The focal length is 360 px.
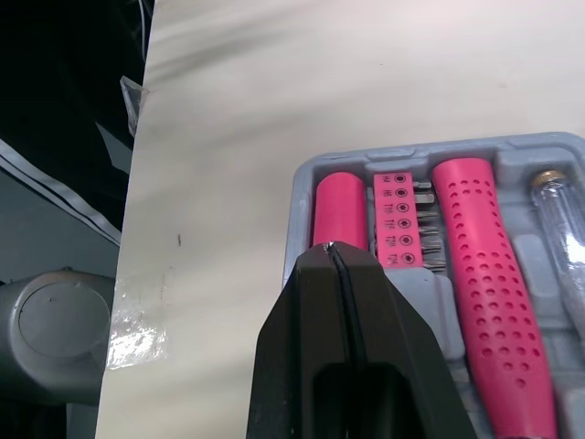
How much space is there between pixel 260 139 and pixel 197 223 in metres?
0.064

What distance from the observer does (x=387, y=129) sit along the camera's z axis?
199 millimetres

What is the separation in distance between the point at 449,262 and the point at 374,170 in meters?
0.050

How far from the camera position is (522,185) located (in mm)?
146

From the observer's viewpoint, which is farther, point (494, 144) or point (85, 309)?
point (85, 309)

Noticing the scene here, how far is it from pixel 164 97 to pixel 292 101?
102mm

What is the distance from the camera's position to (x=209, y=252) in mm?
173

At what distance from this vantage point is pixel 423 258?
13.6cm

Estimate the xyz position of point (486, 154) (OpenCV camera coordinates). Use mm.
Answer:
(80, -28, 152)

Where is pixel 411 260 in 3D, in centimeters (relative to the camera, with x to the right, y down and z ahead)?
(4.2, 1.4, 13.2)

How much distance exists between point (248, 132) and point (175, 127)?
2.16 inches

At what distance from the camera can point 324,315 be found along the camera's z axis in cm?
6.4

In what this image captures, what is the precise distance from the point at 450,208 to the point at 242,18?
273mm

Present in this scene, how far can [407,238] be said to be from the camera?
13.8 cm

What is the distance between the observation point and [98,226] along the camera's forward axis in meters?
0.857

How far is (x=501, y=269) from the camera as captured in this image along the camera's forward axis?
12.2 centimetres

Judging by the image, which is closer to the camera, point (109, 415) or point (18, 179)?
point (109, 415)

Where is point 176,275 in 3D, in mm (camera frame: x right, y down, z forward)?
(-57, 26, 170)

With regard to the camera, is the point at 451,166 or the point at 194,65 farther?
the point at 194,65

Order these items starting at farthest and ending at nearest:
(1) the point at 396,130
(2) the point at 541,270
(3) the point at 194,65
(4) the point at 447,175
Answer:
(3) the point at 194,65 > (1) the point at 396,130 > (4) the point at 447,175 > (2) the point at 541,270

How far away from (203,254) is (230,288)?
2.5 cm

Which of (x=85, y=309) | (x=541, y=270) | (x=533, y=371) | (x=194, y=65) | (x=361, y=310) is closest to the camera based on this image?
(x=361, y=310)

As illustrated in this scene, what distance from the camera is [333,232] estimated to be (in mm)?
142
